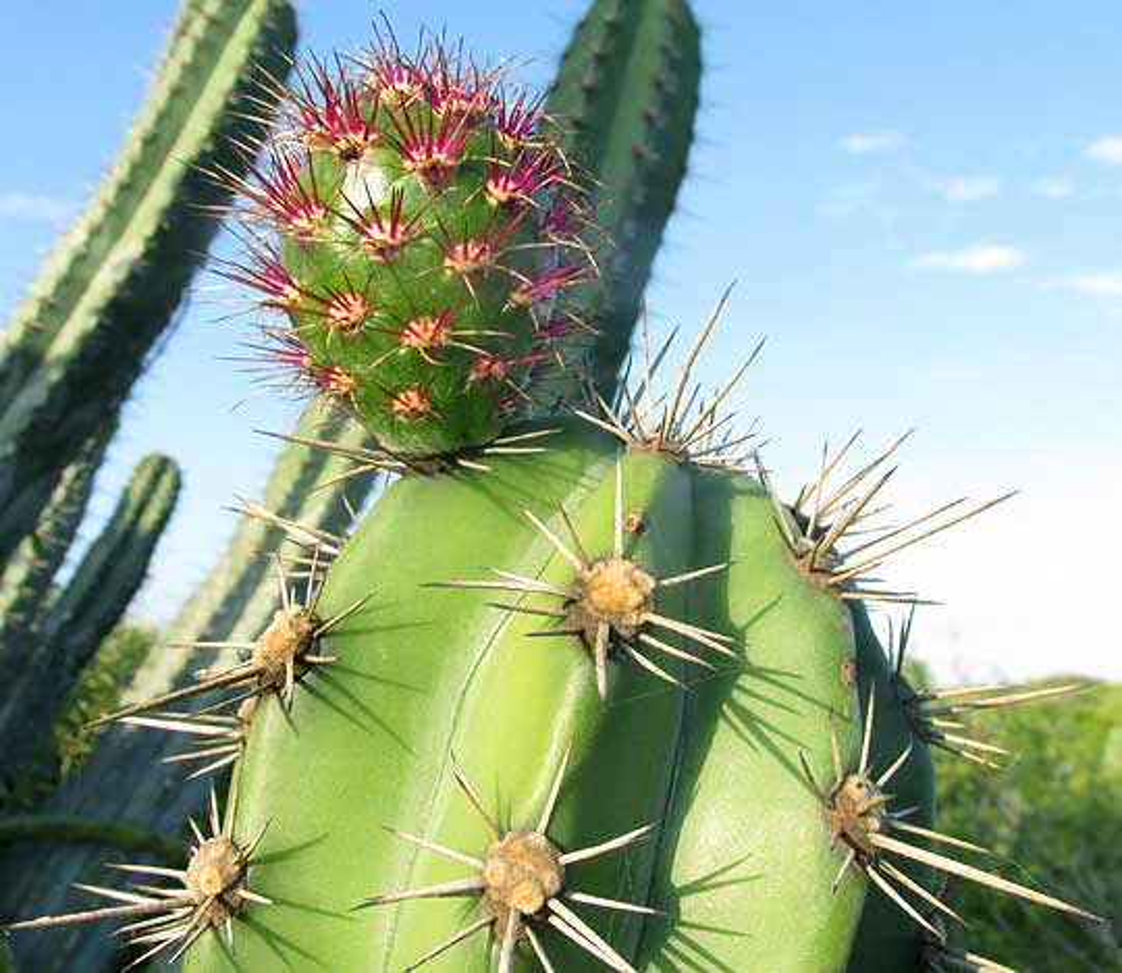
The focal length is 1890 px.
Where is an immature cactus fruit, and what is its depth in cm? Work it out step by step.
Pixel: (412, 244)
Edges: (387, 44), (441, 452)
Size in pixels = sqrt((441 - 387)^2 + (452 - 44)^2) = 412 px
Physical size ≈ 5.3 cm
Distance from the camera = focal length * physical size / size in pixels = 1890 * 5.3 / 412 = 24.3 cm
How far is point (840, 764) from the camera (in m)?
0.229
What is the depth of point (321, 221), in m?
0.240
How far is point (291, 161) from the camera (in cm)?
24.9
